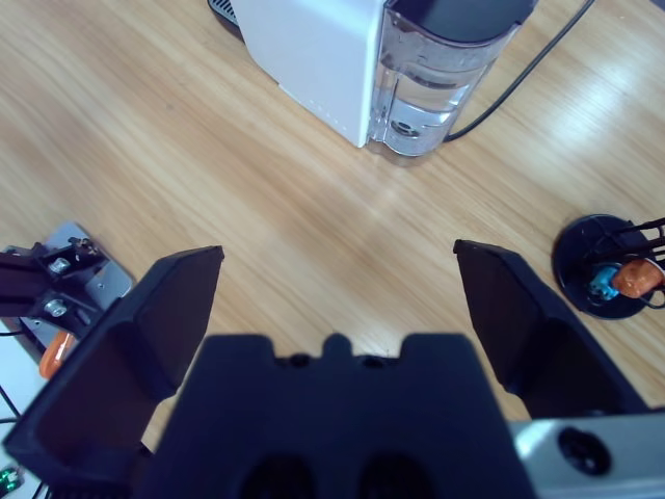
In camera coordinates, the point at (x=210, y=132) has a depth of 0.356 m.
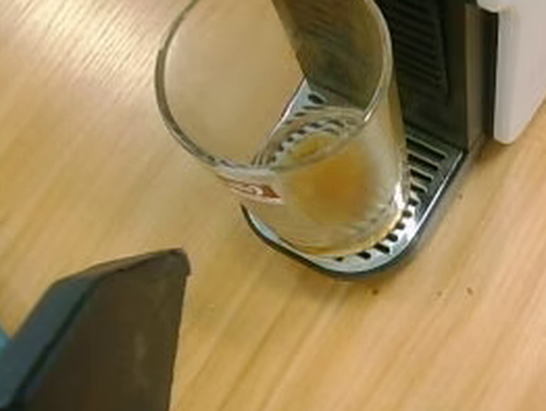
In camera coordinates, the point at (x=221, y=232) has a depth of 0.306 m.
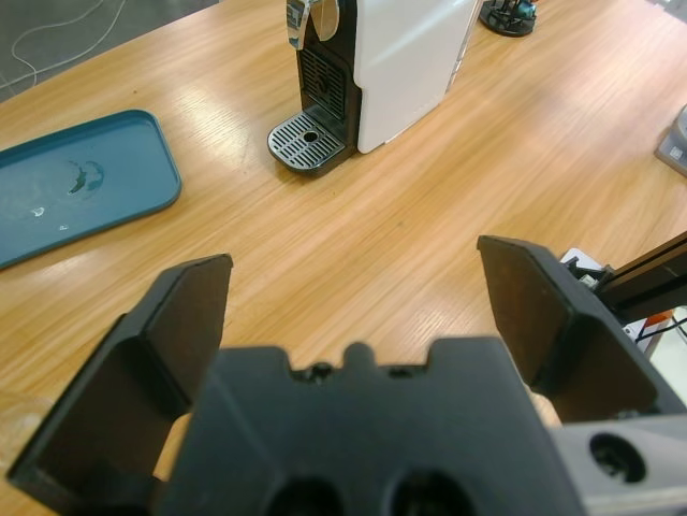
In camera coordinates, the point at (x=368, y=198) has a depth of 0.406 m.
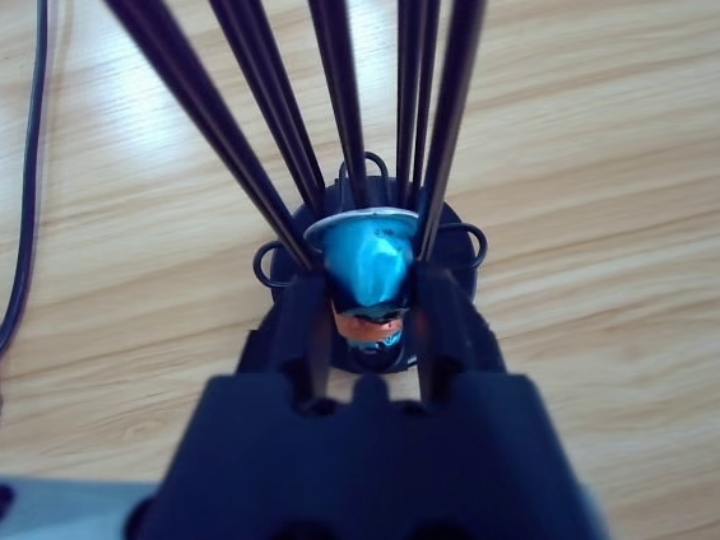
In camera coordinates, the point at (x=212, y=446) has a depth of 0.049 m.
